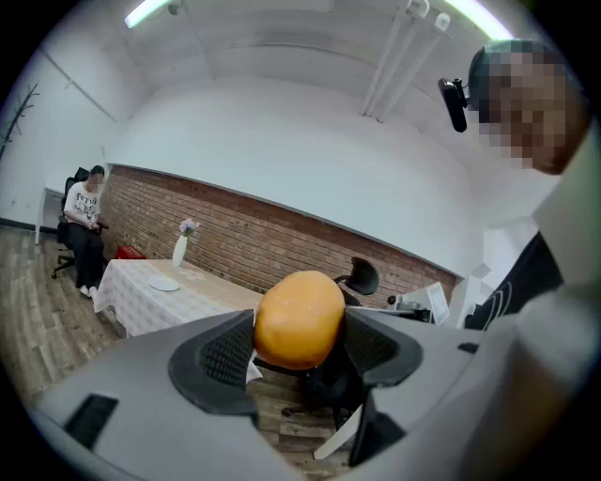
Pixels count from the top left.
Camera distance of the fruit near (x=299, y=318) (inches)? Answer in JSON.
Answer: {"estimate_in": 3.2}
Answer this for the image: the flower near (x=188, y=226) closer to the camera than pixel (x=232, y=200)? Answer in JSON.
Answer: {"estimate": true}
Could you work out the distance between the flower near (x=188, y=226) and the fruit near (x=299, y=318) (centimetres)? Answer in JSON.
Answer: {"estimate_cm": 103.9}
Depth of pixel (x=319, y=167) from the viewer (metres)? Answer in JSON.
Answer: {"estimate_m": 1.104}
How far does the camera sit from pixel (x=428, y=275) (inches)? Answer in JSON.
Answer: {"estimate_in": 47.5}
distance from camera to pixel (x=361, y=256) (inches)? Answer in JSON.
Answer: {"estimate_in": 46.6}
